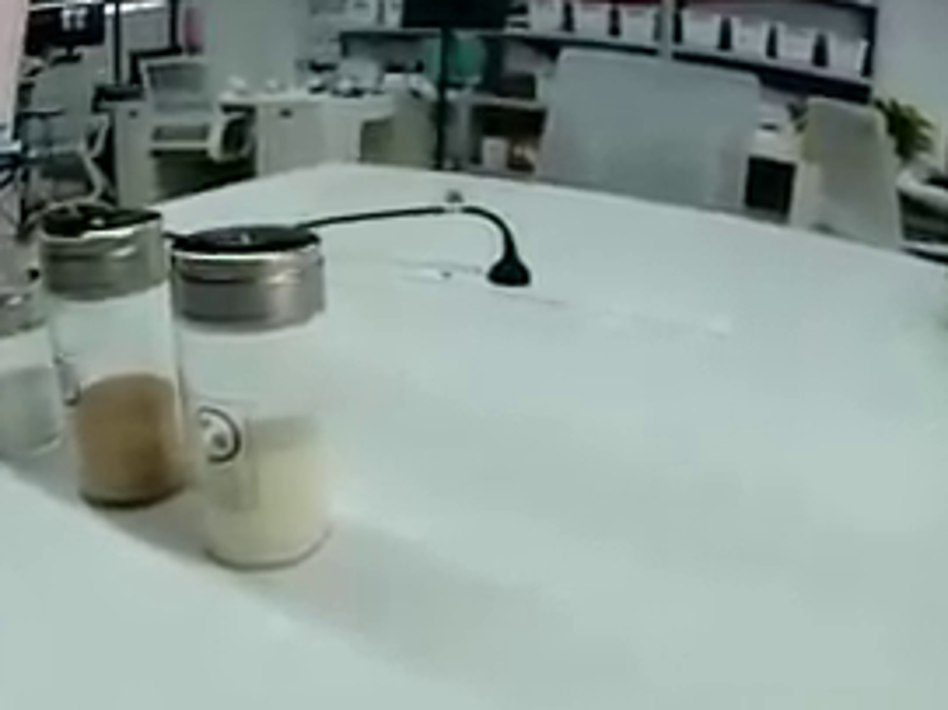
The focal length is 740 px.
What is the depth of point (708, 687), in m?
0.228
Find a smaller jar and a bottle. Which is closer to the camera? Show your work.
Smaller jar: at (246, 285), depth ≈ 23.7 cm
Bottle: at (106, 267), depth ≈ 27.5 cm
Depths: 23.7 < 27.5
Closer: smaller jar
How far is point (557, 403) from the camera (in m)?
0.429
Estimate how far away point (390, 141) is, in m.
4.122
